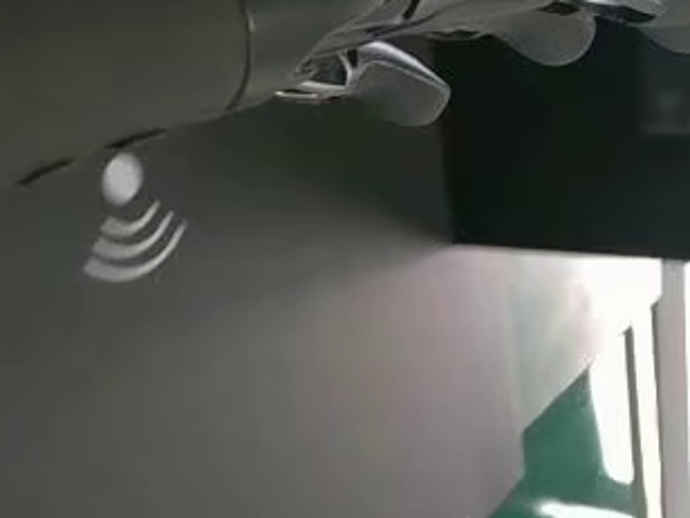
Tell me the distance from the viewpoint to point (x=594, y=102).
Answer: 37.3 cm
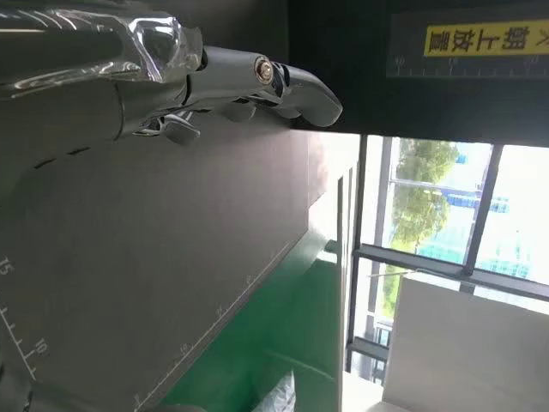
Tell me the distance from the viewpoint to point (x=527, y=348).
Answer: 217.8 cm
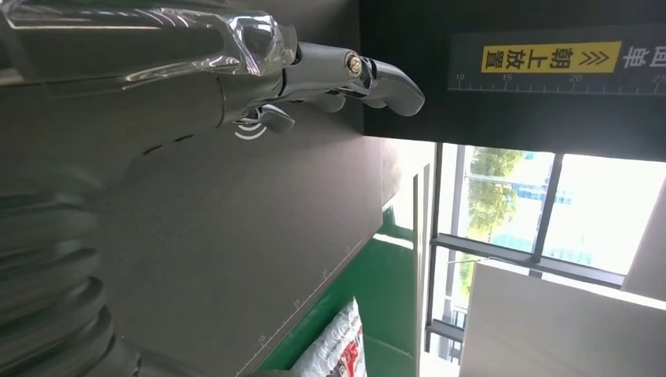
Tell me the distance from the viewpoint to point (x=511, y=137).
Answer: 31.3 cm
